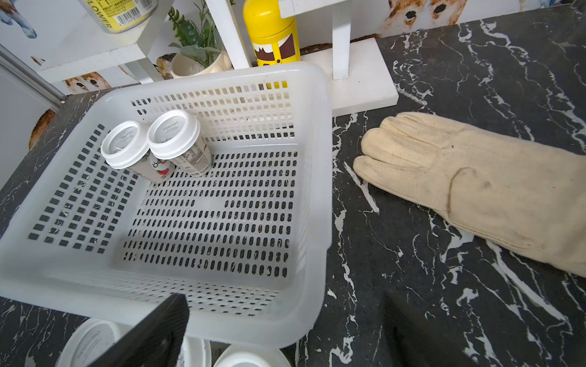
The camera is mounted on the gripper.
### Using the yogurt lid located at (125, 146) as the anchor, which vertical direction in the image is the white slotted basket located at (110, 241)? Pick up or down.
a. down b. up
a

### Is the claw left of the white slotted basket located at (110, 241)?
a. No b. Yes
a

### Express, in the camera's frame, the shift needed to bring the yogurt lid located at (125, 146) to the location of the yogurt cup located at (174, 136): left/right, up/down, forward/back.
a. right by 8.7 centimeters, up by 0.5 centimeters, back by 3.2 centimeters b. left by 8.7 centimeters, up by 0.5 centimeters, back by 3.2 centimeters
a

